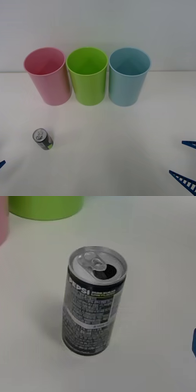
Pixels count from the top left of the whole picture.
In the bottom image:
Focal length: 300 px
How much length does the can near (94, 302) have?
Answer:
Approx. 11.0 centimeters
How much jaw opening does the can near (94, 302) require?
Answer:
Approx. 5.1 centimeters
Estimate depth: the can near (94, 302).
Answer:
Approx. 26.0 centimeters
